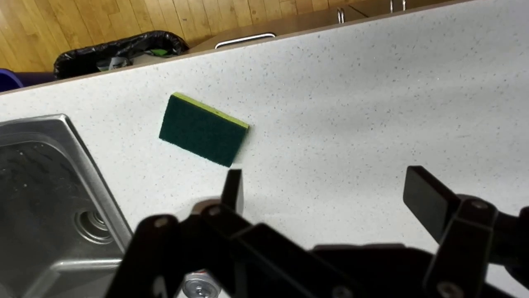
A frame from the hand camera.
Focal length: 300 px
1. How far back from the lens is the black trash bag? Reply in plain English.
The camera is 90.7 cm from the black trash bag.
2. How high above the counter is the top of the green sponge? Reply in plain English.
It reaches 1.7 cm.
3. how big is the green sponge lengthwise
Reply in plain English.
That's around 11.1 cm.
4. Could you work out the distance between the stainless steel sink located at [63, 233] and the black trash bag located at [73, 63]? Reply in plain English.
It's about 49.4 cm.
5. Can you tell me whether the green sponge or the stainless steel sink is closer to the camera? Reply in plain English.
That would be the green sponge.
